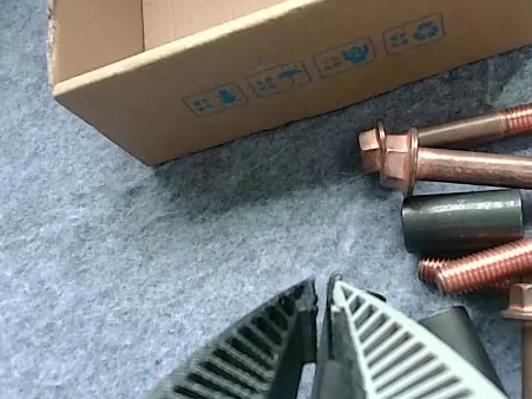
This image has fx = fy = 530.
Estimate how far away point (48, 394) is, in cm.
18.2
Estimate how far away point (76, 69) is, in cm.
17.3
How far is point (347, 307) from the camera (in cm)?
11.9
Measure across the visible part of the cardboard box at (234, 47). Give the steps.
Physical size ≈ 15.2 cm
Edge pixels: (48, 47), (518, 47)
Size in pixels = 518 − 48 = 470 px
